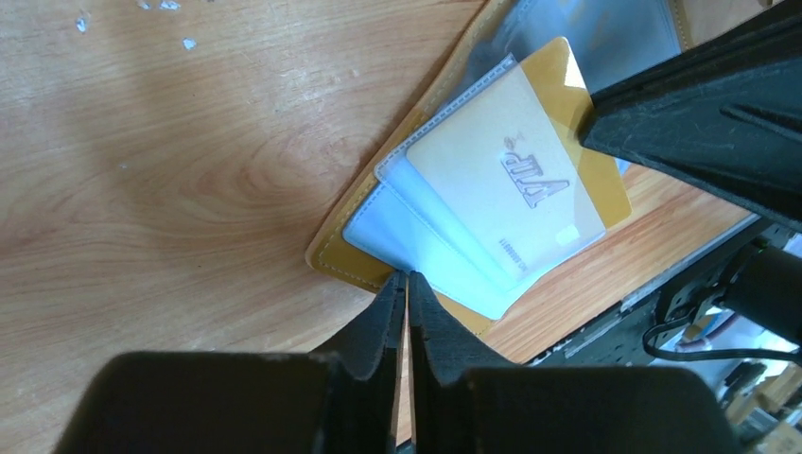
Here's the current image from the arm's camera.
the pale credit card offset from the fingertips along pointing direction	1.8 centimetres
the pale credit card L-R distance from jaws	Right 2.7 centimetres
